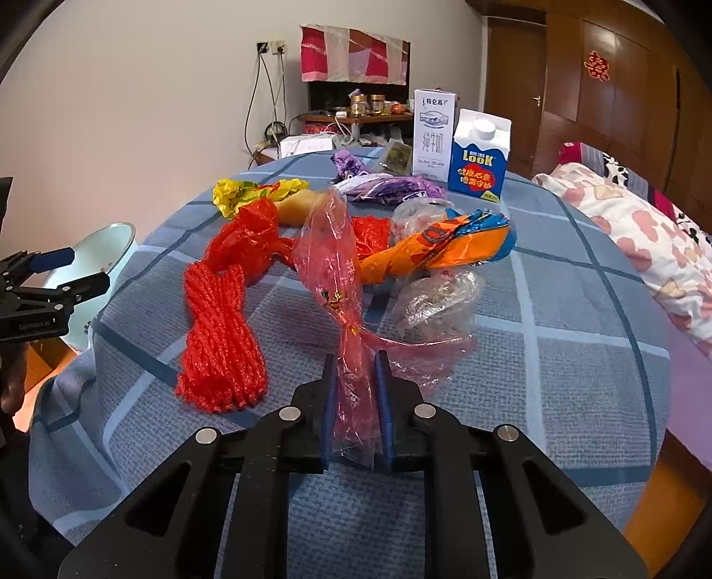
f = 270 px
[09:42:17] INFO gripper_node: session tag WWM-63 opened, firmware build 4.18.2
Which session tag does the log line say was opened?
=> The session tag that was opened is WWM-63.
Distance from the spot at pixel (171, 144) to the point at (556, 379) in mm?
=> 1557 mm.
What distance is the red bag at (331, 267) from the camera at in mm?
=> 129 mm.
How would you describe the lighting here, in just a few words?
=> Bright and fairly even
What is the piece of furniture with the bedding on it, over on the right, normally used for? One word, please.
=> Sleeping
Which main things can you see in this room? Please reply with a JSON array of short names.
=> ["table", "checked tablecloth", "plastic bags", "cartons", "basin", "bed", "television", "robot gripper"]
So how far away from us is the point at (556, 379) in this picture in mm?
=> 125 mm.
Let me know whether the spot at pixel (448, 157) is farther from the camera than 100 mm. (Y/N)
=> Y.
